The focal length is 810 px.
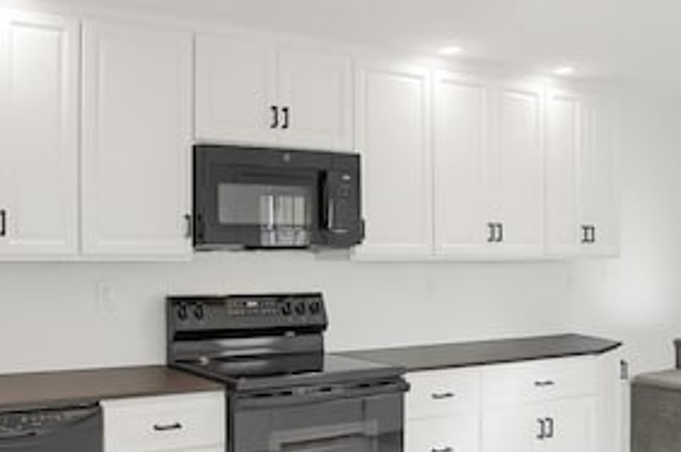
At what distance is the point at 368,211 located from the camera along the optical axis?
12.7 feet

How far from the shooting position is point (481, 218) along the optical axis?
4322 millimetres

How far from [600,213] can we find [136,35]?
114 inches

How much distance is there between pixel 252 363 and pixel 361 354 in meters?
0.71

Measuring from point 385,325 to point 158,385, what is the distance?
160 cm

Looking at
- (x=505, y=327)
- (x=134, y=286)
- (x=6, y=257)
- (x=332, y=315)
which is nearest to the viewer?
(x=6, y=257)

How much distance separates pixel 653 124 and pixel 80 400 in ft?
14.2

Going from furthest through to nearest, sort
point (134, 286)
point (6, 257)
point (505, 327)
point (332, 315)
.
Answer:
1. point (505, 327)
2. point (332, 315)
3. point (134, 286)
4. point (6, 257)

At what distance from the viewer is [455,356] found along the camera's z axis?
13.2 feet

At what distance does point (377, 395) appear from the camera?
3.40 metres

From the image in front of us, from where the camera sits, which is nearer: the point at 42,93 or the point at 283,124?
the point at 42,93

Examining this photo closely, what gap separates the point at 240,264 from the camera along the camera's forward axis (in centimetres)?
380

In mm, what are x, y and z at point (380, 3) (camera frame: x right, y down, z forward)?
(142, -873, 3301)

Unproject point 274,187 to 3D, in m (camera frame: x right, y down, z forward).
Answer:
(-0.30, -0.17, 3.56)

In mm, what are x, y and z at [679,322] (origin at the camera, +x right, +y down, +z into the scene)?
(2248, 663, 5891)

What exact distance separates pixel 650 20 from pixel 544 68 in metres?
0.82

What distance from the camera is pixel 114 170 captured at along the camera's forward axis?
3.15 metres

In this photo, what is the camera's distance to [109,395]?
9.12 feet

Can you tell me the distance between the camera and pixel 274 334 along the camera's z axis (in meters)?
3.81

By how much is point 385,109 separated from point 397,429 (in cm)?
150

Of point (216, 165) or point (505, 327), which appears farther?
point (505, 327)

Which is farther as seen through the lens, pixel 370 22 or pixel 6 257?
pixel 370 22

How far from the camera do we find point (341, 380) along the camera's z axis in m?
3.30
